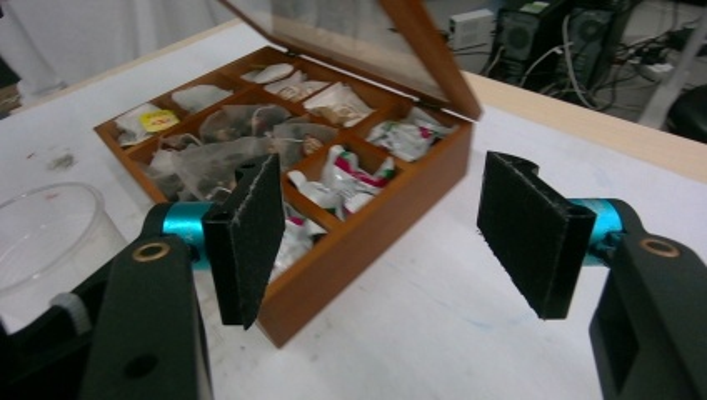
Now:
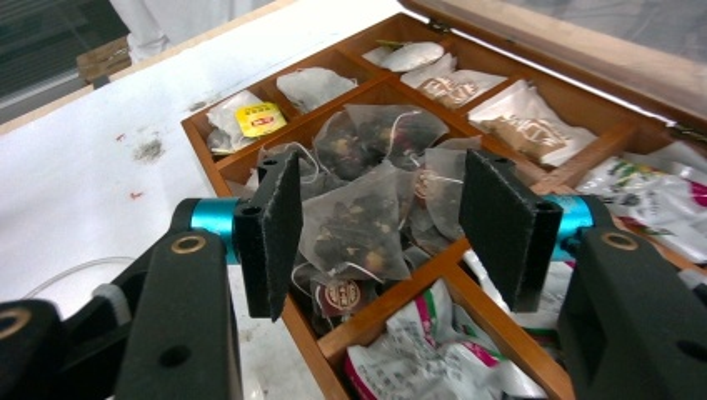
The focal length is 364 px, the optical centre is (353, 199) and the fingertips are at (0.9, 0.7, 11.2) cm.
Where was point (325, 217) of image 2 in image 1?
[205, 169]
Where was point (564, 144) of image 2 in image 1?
[360, 116]
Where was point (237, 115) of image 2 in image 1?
[141, 119]
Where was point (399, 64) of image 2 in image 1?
[262, 78]
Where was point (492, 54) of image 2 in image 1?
[325, 69]
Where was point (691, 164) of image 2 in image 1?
[422, 118]
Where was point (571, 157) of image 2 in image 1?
[359, 121]
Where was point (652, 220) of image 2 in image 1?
[396, 147]
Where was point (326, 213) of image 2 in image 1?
[205, 167]
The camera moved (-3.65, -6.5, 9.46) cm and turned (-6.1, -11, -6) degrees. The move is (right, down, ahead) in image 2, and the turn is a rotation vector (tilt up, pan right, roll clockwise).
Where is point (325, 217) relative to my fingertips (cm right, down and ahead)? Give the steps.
Same point in image 1: (205, 169)
Lens distortion: small
Corrected for the turn = (205, 169) rotated by (6.1, 11, 6) degrees = (285, 121)
Parallax in y = 121 - 217 = -96 px
Pixels from centre = 121 - 199 = -78 px
Depth = (focal length × move down - pixels from centre × move ahead) / parallax = (364 × (-6.5) - (-78) × 9.46) / (-96) = (-2366 - (-737.88)) / (-96) = -1628.12 / (-96) = 17.0 cm
Right of the camera = (x - centre x) × depth / focal length = (325 - 353) × 17.0 / 364 = -1.3 cm
Down from the camera = (y - centre y) × depth / focal length = (217 - 199) × 17.0 / 364 = 0.8 cm
From the fingertips = (right, down, depth) - fingertips = (-1.3, 0.8, 17.0) - (0.9, 0.7, 11.2) = (-2.2, 0.1, 5.8) cm
Between the fingers? no
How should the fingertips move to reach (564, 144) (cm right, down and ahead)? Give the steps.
Same point in image 1: (360, 116)
Lens distortion: small
Corrected for the turn = (360, 116) rotated by (6.1, 11, 6) degrees = (444, 76)
Parallax in x = 444 - 564 = -120 px
Pixels from centre = 444 - 353 = 91 px
Depth = (focal length × move right - pixels from centre × move ahead) / parallax = (364 × (-3.65) - 91 × 9.46) / (-120) = (-1328.6 - 860.86) / (-120) = -2189.46 / (-120) = 18.2 cm
Right of the camera = (x - centre x) × depth / focal length = (564 - 353) × 18.2 / 364 = 10.5 cm
Down from the camera = (y - centre y) × depth / focal length = (144 - 199) × 18.2 / 364 = -2.8 cm
From the fingertips = (right, down, depth) - fingertips = (10.5, -2.8, 18.2) - (0.9, 0.7, 11.2) = (9.6, -3.5, 7.0) cm
Between the fingers? no
